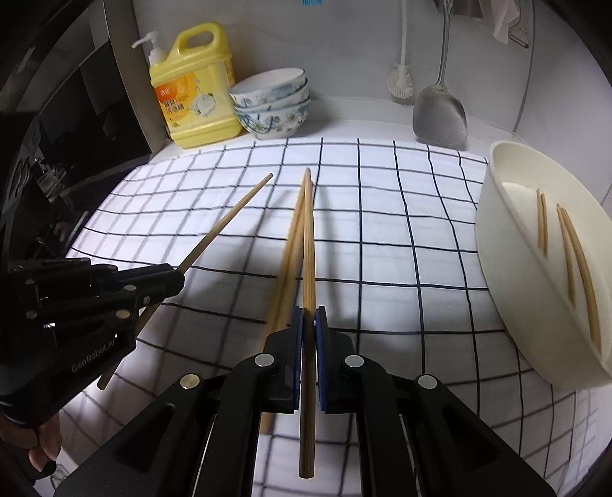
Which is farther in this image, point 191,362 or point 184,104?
point 184,104

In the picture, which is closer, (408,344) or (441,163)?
(408,344)

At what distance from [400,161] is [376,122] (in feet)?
0.52

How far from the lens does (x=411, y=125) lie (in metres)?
0.35

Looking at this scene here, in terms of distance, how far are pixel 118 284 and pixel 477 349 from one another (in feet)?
0.80

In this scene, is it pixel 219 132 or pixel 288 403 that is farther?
pixel 219 132

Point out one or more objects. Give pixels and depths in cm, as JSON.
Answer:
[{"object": "single chopstick", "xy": [309, 249], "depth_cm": 15.8}, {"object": "cream basin", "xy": [497, 267], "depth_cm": 13.5}]

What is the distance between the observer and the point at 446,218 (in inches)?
8.20

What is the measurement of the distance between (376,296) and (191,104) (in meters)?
0.38

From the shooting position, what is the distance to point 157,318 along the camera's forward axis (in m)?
0.17

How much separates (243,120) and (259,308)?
0.894 ft

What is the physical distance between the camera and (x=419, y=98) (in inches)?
10.18

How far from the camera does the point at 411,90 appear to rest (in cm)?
28.9

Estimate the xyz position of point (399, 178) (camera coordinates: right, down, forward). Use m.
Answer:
(0.106, -0.095, 0.246)

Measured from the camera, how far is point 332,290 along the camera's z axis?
0.17 m

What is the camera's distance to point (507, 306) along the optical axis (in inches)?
4.93

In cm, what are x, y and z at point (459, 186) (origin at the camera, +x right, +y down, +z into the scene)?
(18.7, -9.2, 23.5)

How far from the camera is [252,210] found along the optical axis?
232 millimetres
